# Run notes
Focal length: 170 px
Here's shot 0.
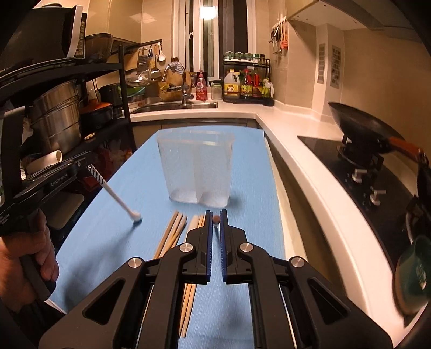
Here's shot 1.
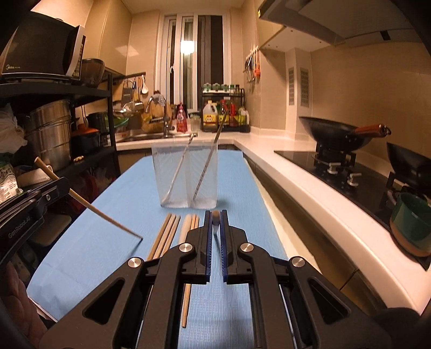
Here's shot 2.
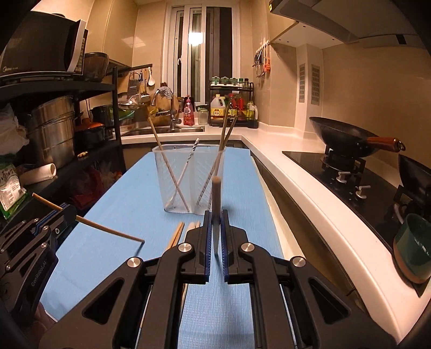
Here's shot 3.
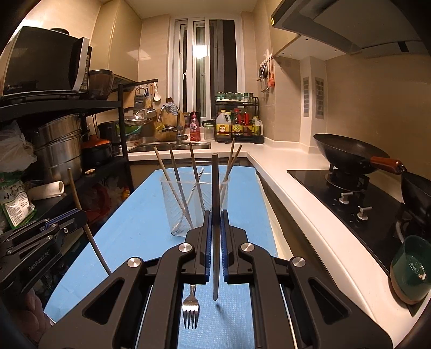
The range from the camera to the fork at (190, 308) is 200 mm.
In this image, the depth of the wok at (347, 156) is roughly 393 mm.
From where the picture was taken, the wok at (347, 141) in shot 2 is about 395 mm away.
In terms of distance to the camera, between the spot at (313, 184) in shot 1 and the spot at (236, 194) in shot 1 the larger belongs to the spot at (236, 194) in shot 1.
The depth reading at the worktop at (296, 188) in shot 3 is 517 mm.
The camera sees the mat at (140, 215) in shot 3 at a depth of 476 mm.
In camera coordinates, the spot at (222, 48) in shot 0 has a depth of 1211 mm.
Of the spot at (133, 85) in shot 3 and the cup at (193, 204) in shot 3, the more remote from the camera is the spot at (133, 85) in shot 3.
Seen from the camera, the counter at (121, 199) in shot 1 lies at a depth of 421 mm.
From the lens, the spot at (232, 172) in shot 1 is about 597 mm away.
